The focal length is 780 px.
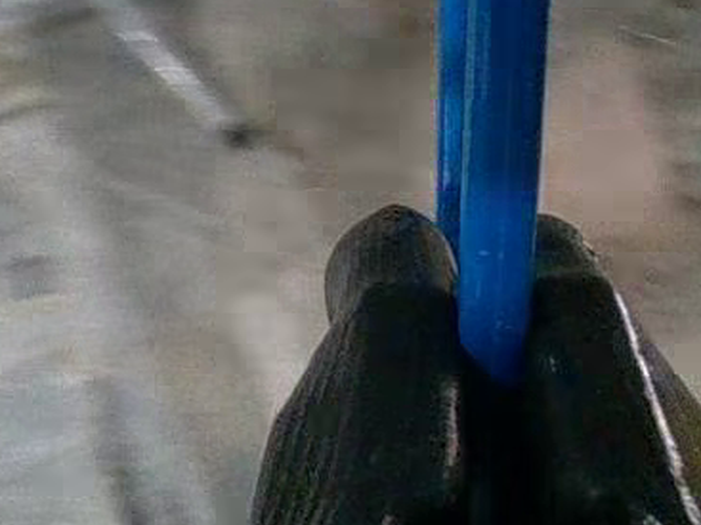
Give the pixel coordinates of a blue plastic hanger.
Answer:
(495, 50)

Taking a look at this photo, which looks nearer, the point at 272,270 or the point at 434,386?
the point at 434,386

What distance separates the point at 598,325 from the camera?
67 millimetres

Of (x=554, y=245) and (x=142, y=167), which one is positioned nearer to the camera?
(x=554, y=245)

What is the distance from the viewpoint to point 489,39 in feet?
0.200

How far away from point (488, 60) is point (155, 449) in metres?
0.781

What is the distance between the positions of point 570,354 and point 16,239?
2.929ft

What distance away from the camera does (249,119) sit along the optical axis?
3.027 feet

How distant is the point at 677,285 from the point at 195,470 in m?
0.536

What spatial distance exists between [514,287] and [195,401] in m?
0.769

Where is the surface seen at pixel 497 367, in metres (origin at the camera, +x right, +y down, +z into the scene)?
(0.013, 0.009, 0.069)

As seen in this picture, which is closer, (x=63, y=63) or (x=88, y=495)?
(x=88, y=495)

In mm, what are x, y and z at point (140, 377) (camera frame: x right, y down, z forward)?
(-212, 115, 815)

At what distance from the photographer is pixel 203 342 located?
0.825 m

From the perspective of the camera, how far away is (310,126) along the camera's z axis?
0.914 metres

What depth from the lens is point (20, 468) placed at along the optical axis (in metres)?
0.792

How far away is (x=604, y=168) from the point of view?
2.903 ft

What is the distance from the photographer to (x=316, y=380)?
0.216 feet
